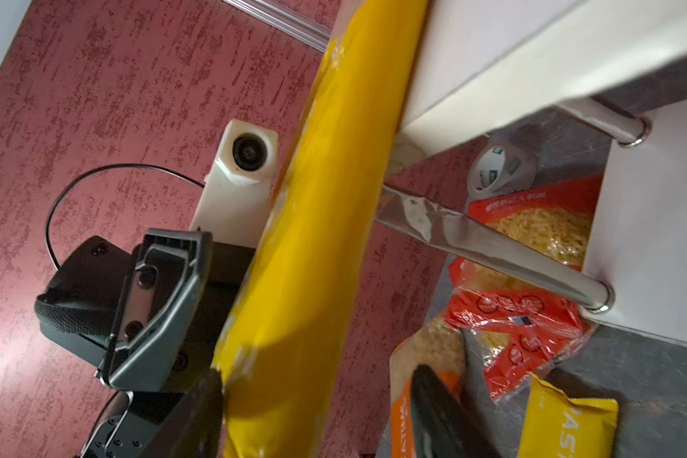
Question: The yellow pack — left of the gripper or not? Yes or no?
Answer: No

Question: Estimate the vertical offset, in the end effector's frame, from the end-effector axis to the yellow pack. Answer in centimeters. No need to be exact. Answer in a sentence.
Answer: Viewed through the wrist-mounted camera, the yellow pack is displaced vertically from the gripper's boresight by 25 cm down.

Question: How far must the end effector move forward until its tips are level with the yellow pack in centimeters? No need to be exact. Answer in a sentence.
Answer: Along the gripper's pointing direction, the yellow pack lies ahead of the fingertips by 14 cm.

